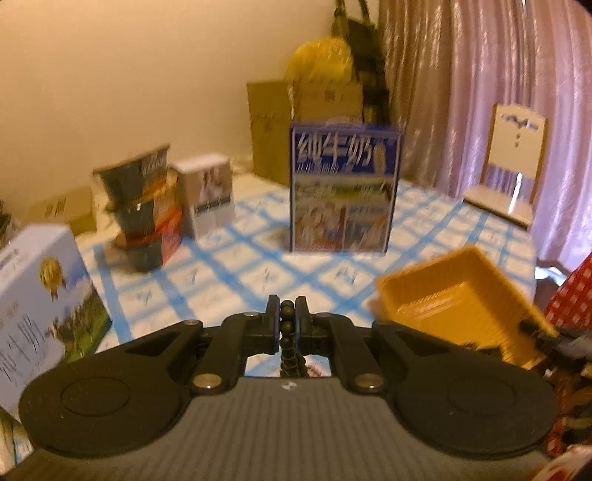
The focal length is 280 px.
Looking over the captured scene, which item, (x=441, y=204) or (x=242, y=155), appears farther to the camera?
(x=242, y=155)

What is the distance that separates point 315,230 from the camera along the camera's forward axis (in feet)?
1.971

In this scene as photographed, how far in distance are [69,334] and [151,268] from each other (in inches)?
11.04

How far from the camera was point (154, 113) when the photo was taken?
101.2 cm

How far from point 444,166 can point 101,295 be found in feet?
6.337

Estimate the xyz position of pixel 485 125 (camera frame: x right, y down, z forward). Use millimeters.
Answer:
(1226, -674, 1289)

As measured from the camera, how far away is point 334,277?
0.546 meters

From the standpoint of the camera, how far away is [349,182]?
54.6cm

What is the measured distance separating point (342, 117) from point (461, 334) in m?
0.903

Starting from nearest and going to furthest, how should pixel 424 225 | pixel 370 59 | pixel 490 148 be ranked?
1. pixel 424 225
2. pixel 490 148
3. pixel 370 59

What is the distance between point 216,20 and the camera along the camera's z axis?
0.993 metres

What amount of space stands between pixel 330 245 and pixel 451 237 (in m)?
0.369

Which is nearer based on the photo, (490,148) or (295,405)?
(295,405)

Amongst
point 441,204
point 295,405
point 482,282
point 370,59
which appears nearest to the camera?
point 295,405

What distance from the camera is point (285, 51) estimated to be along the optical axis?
4.241 ft

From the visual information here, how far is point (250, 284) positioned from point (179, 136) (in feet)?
2.994

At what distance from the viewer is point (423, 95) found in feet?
5.076

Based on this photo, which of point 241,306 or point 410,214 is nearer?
point 241,306

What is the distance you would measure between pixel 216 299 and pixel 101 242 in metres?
0.427

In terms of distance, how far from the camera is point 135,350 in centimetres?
7.0

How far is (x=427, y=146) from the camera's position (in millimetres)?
1704

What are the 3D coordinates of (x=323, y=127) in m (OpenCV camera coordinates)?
(0.067, -0.204, 0.497)

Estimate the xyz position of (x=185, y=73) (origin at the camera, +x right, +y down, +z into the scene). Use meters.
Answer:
(-0.461, -0.727, 1.029)
